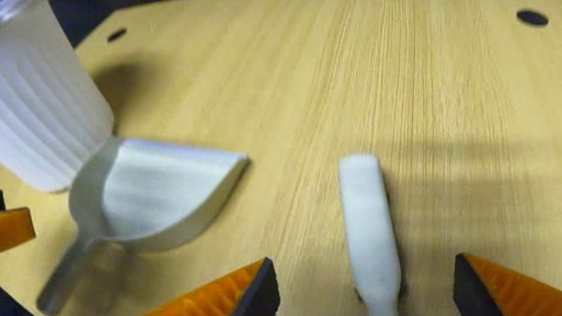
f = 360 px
(1) Please report the distance between the lens and the spot at x=169, y=242.
Solution: About 0.279 m.
(2) Which is further off, the spot at x=72, y=155 or the spot at x=404, y=269?
Solution: It's the spot at x=72, y=155.
(3) What depth does the camera see the dustpan at pixel x=142, y=195 at?
Solution: Roughly 0.330 m.
